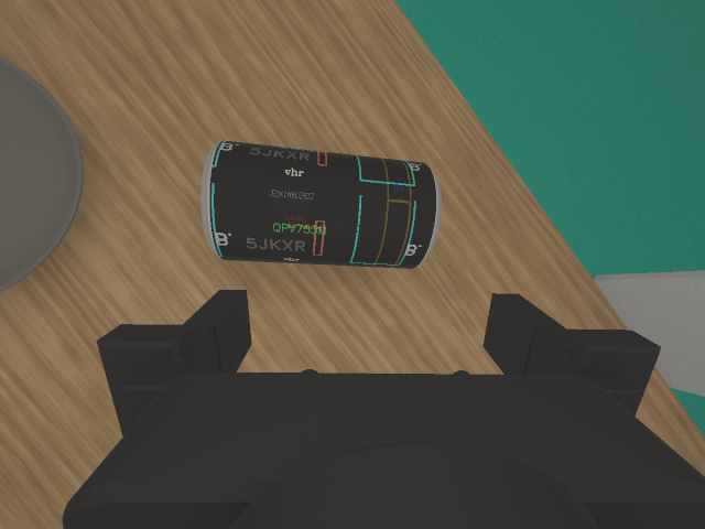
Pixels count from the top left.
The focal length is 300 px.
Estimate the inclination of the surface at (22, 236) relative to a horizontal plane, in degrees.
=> 0°
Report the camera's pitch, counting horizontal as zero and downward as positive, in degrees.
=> 79°
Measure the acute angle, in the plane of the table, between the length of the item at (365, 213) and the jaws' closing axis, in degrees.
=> 1°
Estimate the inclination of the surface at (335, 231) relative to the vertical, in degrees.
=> 56°
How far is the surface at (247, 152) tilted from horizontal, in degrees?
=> 36°
